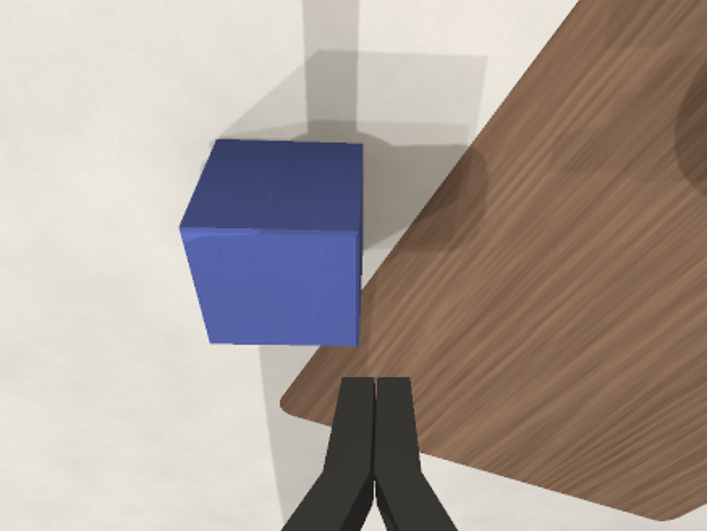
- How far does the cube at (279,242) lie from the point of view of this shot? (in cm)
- Around 15.3 cm.
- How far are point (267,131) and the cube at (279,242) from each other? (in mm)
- My estimate is 48 mm.
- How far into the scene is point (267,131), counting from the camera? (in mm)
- Close to 184 mm.
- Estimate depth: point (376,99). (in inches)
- The camera is 6.9 in from point (376,99).
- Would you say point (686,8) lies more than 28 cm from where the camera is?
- No
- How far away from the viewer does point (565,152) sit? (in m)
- The depth is 0.183 m.
